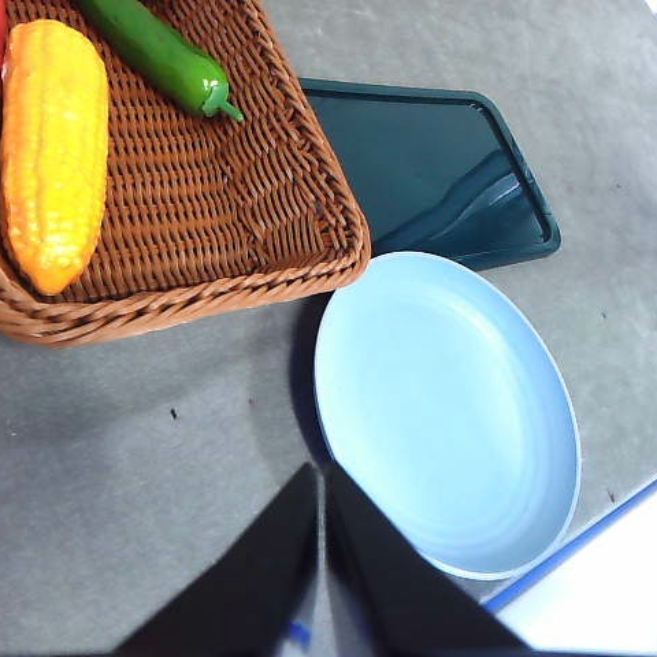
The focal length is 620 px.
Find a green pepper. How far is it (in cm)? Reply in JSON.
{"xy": [163, 56], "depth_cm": 34.7}
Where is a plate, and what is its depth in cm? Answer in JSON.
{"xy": [449, 412], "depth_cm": 39.8}
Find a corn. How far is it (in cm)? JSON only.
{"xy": [54, 149], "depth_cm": 26.6}
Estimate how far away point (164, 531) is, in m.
0.28
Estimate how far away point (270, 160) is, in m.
0.36
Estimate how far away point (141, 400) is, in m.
0.30
